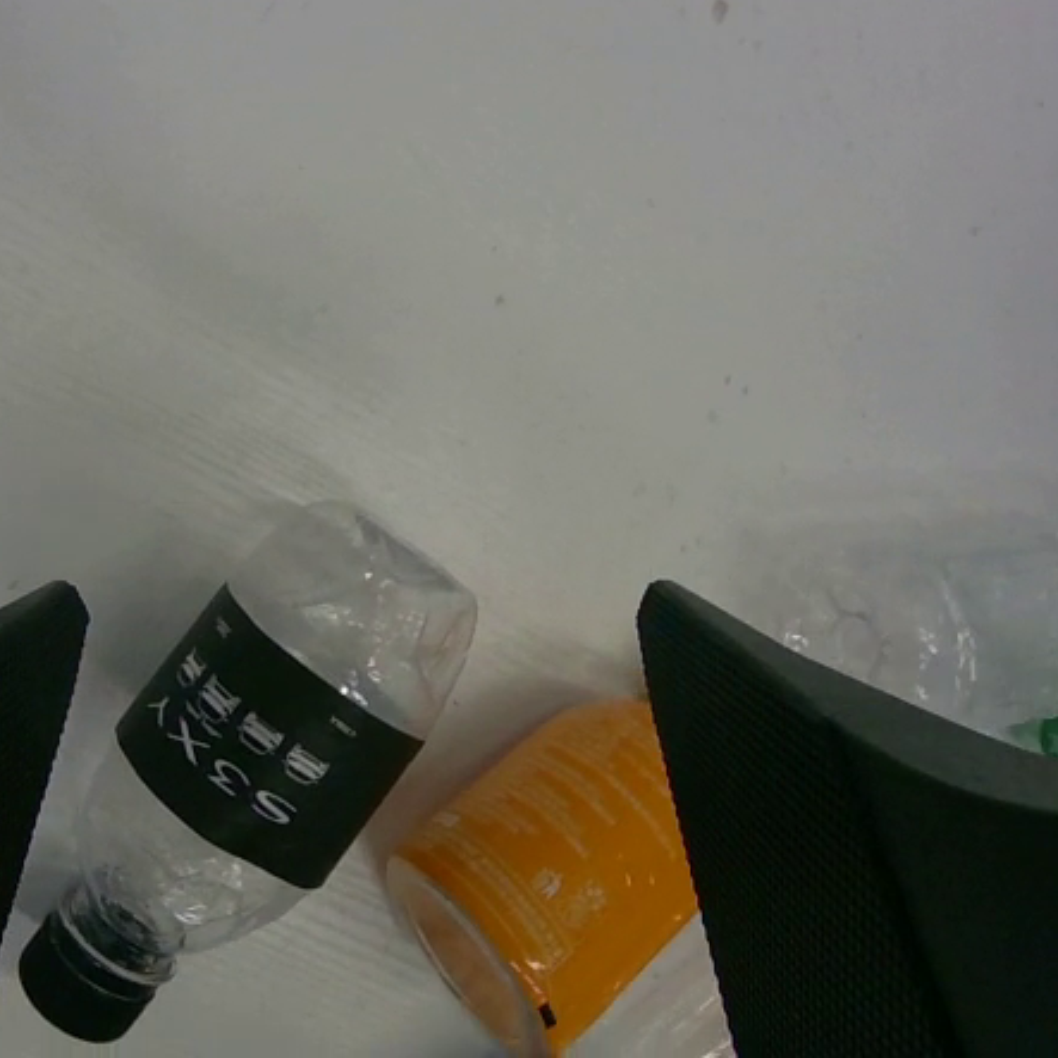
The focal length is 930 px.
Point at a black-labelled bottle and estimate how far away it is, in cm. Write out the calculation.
Location: (266, 741)
Endpoints: (130, 710), (335, 859)
Size in pixels = sqrt((335 - 130)^2 + (859 - 710)^2) = 253 px
True size: about 5.8 cm
Distance from the camera = focal length * true size / size in pixels = 930 * 5.8 / 253 = 21.3 cm
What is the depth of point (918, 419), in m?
0.340
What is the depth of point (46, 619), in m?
0.137
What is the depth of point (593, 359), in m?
0.293
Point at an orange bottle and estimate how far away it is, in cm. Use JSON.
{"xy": [540, 889], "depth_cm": 22.1}
